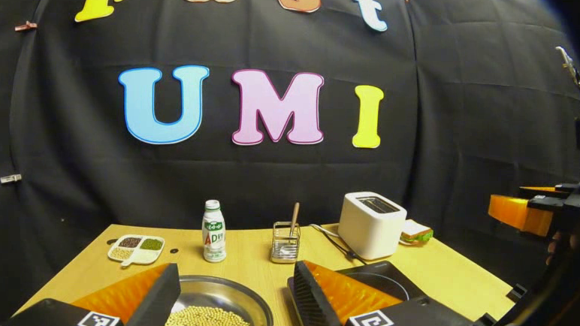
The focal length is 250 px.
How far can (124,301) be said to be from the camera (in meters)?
0.081

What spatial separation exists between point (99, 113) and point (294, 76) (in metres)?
0.800

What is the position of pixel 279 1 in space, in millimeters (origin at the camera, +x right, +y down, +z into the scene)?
(0, -826, 870)

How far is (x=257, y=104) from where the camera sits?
0.907 m

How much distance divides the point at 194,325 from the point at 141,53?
1004mm

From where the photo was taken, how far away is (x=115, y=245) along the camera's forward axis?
1.786 ft

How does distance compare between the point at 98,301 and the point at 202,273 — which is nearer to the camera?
the point at 98,301

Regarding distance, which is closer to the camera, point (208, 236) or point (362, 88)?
point (208, 236)

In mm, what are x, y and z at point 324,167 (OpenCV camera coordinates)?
(154, 24, 1043)

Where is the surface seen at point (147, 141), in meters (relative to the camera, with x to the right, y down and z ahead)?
(-0.519, -0.089, 0.770)

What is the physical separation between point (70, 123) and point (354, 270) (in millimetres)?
1082

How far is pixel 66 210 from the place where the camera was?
25.49 inches

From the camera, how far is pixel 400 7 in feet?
3.734

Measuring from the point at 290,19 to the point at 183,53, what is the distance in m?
0.506

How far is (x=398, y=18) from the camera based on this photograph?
113.1cm

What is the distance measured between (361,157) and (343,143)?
128 millimetres

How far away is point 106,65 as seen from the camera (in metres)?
0.654

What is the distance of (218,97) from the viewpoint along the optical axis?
85.1 centimetres

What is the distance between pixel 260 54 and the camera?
2.891 ft

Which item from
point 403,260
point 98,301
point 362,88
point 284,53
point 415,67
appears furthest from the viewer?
point 415,67

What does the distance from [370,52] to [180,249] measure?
49.72 inches

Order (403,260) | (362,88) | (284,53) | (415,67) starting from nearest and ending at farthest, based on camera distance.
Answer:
(403,260), (284,53), (362,88), (415,67)
